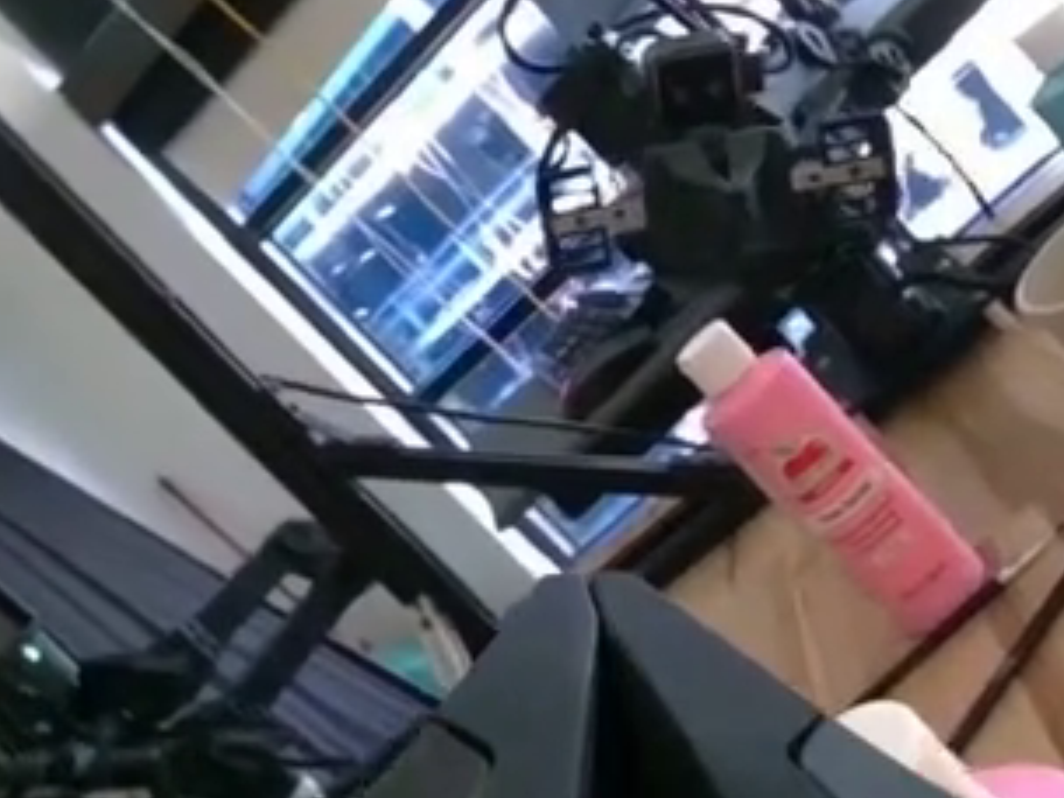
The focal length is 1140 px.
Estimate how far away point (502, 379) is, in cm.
396.6
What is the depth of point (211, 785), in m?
0.90
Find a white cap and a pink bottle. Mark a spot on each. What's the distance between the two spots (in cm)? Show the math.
White cap: at (712, 355), depth ≈ 48.6 cm
Pink bottle: at (799, 442), depth ≈ 47.8 cm
Difference in the image plane ≈ 5.1 cm
Depth difference = 48.6 − 47.8 = 0.8 cm
Total distance = √(difference in the image plane² + depth difference²) = √(5.1² + 0.8²) = 5.2 cm
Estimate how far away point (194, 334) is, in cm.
79.3
